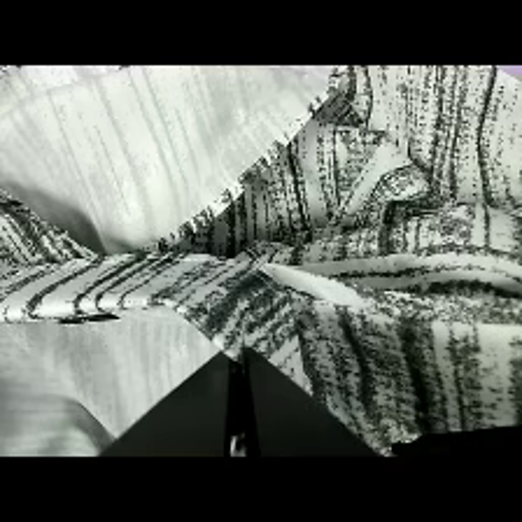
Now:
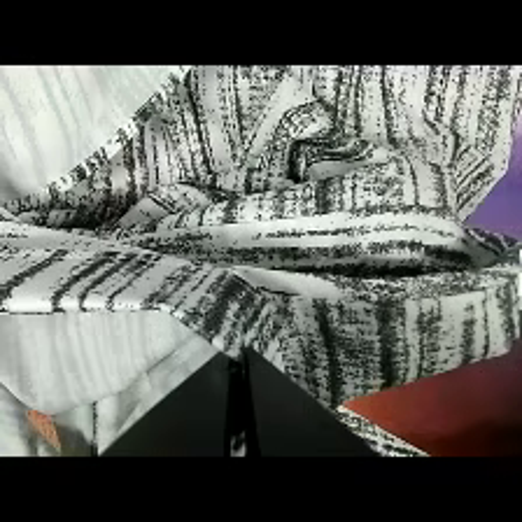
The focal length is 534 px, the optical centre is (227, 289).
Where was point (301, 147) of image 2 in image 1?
[397, 208]
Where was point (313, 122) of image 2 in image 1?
[410, 185]
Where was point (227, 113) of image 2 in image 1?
[324, 174]
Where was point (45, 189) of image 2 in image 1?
[154, 244]
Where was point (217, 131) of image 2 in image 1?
[314, 191]
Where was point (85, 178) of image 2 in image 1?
[191, 234]
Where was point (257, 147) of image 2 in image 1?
[353, 207]
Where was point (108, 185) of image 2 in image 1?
[209, 239]
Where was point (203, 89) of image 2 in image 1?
[303, 152]
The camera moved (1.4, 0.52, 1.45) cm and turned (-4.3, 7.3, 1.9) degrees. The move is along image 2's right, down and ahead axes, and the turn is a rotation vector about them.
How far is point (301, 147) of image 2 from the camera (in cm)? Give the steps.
In image 1: (397, 208)
Lens distortion: small
Corrected for the turn = (397, 208) rotated by (4.3, -7.3, -1.9) degrees = (323, 165)
Disparity in x = 323 - 301 = 22 px
Pixels from centre = 323 - 227 = 96 px
Depth = (focal length * move right - pixels from centre * move ahead) / disparity = (534 * 1.4 - 96 * 1.45) / 22 = (747.6 - 139.2) / 22 = 608.4 / 22 = 27.7 cm
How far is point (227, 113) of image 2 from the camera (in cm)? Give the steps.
In image 1: (324, 174)
Lens distortion: small
Corrected for the turn = (324, 174) rotated by (4.3, -7.3, -1.9) degrees = (252, 131)
Disparity in x = 252 - 227 = 25 px
Pixels from centre = 252 - 227 = 25 px
Depth = (focal length * move right - pixels from centre * move ahead) / disparity = (534 * 1.4 - 25 * 1.45) / 25 = (747.6 - 36.25) / 25 = 711.35 / 25 = 28.5 cm
